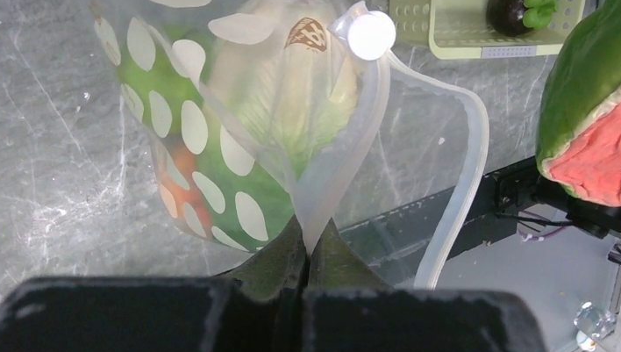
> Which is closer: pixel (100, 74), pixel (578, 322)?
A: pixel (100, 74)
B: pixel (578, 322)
A
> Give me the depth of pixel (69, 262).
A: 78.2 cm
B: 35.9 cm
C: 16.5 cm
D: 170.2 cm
B
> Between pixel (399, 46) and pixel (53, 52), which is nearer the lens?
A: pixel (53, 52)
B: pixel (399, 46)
A
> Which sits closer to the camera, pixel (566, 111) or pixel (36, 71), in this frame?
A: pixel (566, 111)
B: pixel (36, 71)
A
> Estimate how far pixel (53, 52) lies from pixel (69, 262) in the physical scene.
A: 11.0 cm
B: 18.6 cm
B
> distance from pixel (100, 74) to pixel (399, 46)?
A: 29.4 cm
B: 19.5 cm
A
